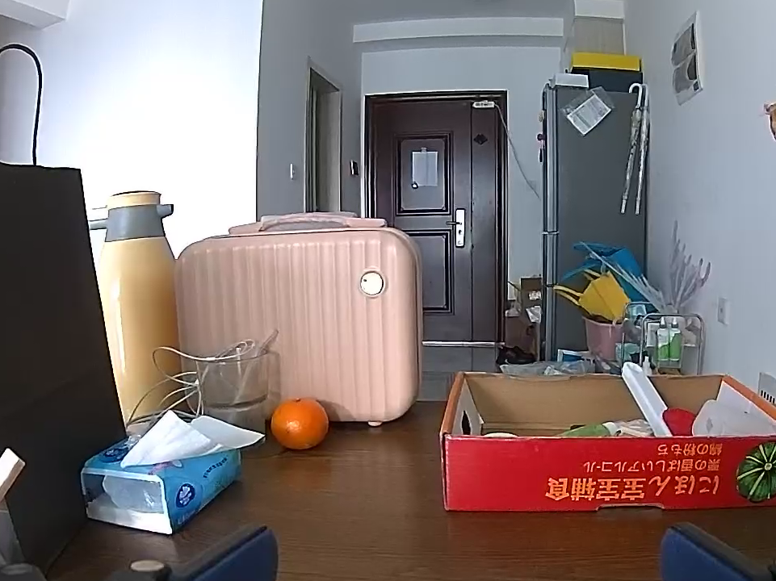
which direction does the red cardboard box at (x=534, y=470) need to be dragged to reach the pink hard case at (x=296, y=277), right or left? Left.
To head to the orange at (x=301, y=423), should the pink hard case at (x=296, y=277) move down or up in the image? Down.
Quick one: the orange at (x=301, y=423) narrower than 3 cm? No.
As seen in the frame, should the tissue pack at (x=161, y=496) be carried up or down to reach the pink hard case at (x=296, y=277)? Up.
So if the red cardboard box at (x=534, y=470) were to go to where the white plastic utensil at (x=10, y=467) is, what's that move in the camera's left/right, up/down and forward/back? Round it. 32 cm to the left, 2 cm up, 22 cm back.
